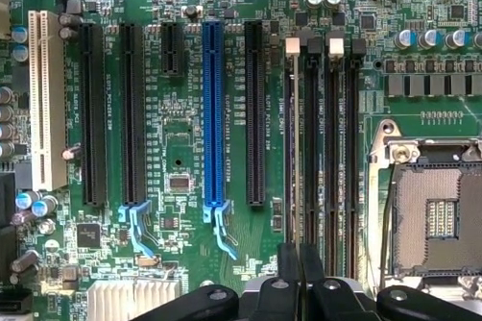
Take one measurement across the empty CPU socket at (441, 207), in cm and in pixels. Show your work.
Actual size ≈ 5.7 cm
Edge pixels: (440, 274), (442, 163)
Apparent size = √((442 − 440)² + (274 − 163)²) = 111 px
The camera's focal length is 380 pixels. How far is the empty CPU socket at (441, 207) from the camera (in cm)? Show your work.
Depth = focal length × actual size / apparent size = 380 × 5.7 / 111 = 19.5 cm
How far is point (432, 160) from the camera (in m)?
0.19
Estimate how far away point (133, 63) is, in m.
0.19
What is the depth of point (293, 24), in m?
0.19
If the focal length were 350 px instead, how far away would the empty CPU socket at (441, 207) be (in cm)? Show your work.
Depth = focal length × actual size / apparent size = 350 × 5.7 / 111 = 18.0 cm
